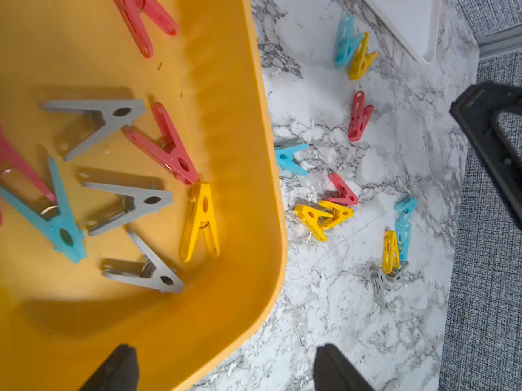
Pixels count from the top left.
- Relative to my gripper, is the red clothespin near x=134, y=1 on the left or the right?
- Left.
- Relative to my gripper, is the teal clothespin near x=60, y=229 on the left or the right?
- Left.
- Relative to my gripper, is the yellow clothespin near x=202, y=211 on the left or the right?
- Left.
- wrist cam: the teal clothespin near x=60, y=229 above or below the jaws' center line, how far
- 3 mm up.
- How far ahead along the tool axis is the red clothespin near x=134, y=1 from the TCP?
- 139 mm.
